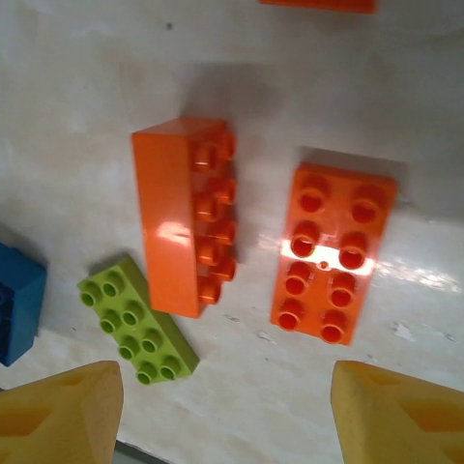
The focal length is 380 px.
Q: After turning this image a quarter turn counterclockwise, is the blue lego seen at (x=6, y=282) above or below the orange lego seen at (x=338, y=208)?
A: below
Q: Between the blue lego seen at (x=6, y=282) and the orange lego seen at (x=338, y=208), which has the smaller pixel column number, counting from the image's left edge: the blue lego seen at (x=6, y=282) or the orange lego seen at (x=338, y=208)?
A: the blue lego
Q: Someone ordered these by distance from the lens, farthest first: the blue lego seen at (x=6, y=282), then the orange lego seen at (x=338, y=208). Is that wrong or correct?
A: correct
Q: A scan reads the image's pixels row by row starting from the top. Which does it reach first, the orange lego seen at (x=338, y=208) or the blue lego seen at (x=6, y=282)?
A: the orange lego
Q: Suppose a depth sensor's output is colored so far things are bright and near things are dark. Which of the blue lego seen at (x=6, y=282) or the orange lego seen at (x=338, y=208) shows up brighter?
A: the blue lego
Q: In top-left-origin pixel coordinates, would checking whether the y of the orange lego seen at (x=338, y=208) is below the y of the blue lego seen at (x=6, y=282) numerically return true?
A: yes
